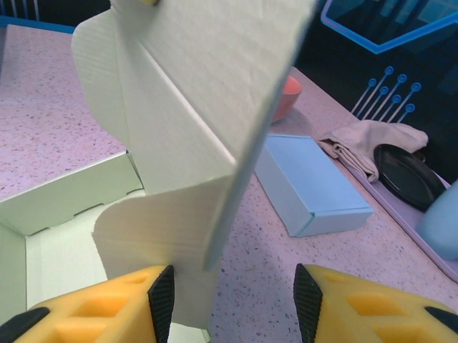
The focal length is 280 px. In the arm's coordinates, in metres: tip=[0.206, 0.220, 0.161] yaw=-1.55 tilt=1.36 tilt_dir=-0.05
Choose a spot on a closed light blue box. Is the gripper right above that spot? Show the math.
Closed light blue box: at (311, 179)
Spot straight below the gripper: below the image
Offset right in the image ~ 0.139 m
Offset up in the image ~ 0.220 m
Image right, in the arm's axes = (cos(yaw), sin(yaw)) = (cos(-1.55), sin(-1.55)) = (0.021, -1.000)
Image up, in the arm's axes = (-sin(yaw), cos(yaw)) = (1.000, 0.021)
Move = offset right * image right + offset up * image up = 0.139 * (0.021, -1.000) + 0.220 * (1.000, 0.021) = (0.223, -0.134) m
Target = tip + move = (0.206, 0.220) + (0.223, -0.134) = (0.429, 0.086) m
Distance to move = sqrt(0.223**2 + (-0.134)**2) = 0.260 m
Lined up (within 0.02 m)? 0.260 >= 0.02, so no
